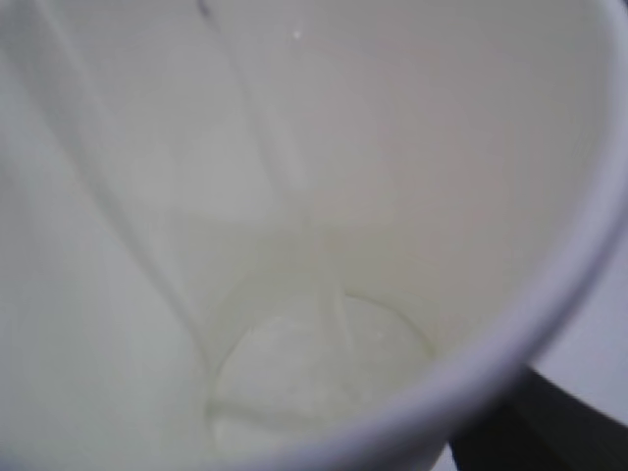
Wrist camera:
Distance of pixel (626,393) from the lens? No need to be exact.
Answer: It's 26 centimeters away.
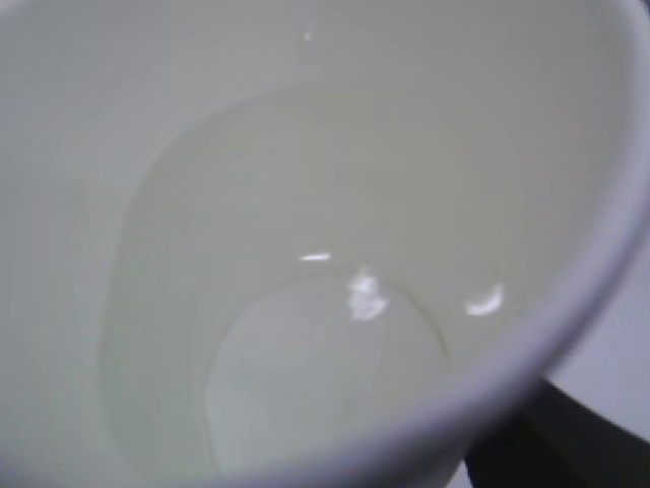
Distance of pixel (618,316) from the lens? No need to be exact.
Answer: It's 30 centimeters away.
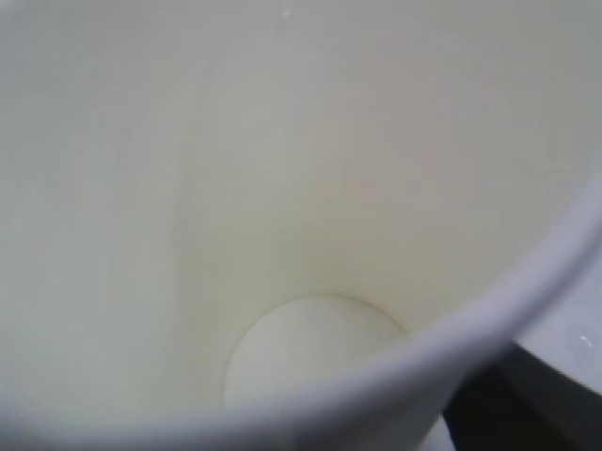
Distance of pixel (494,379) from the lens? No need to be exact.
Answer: It's 8 centimeters away.
